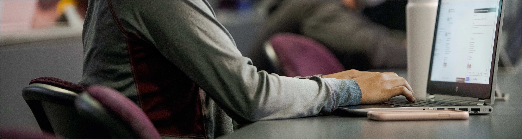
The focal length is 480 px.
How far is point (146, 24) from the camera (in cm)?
64.1
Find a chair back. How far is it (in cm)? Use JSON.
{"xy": [301, 55], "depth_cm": 143.9}
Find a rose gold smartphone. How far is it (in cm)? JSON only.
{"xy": [417, 115], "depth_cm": 64.8}
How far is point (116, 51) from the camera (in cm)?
67.1
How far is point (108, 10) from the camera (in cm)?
66.0
